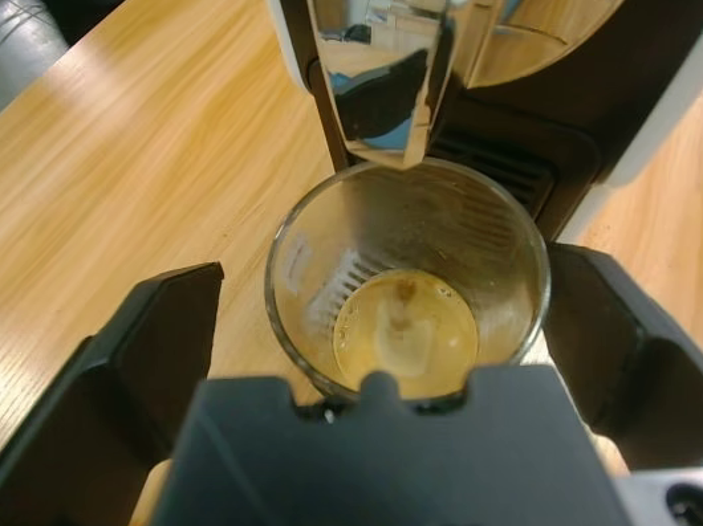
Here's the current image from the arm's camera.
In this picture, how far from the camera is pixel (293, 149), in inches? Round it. That's 11 inches.
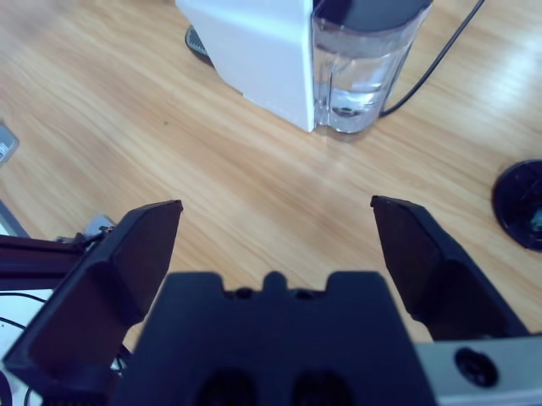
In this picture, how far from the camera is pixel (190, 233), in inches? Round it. That's 14 inches.
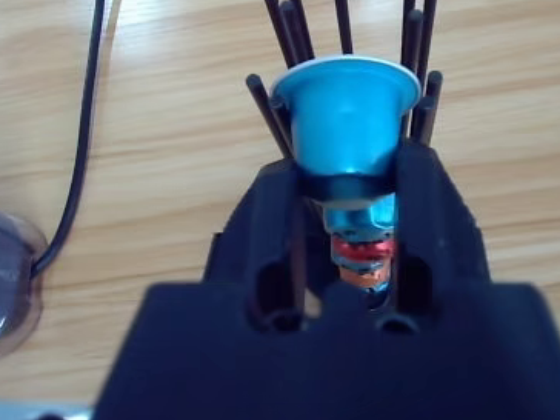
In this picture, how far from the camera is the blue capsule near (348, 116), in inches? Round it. That's 4 inches.
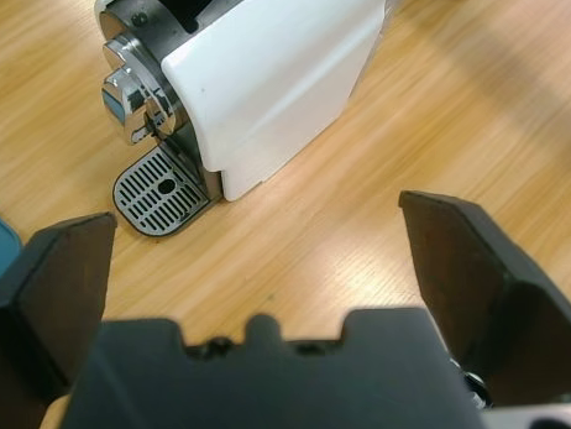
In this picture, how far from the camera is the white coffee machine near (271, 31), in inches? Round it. That's 9 inches.
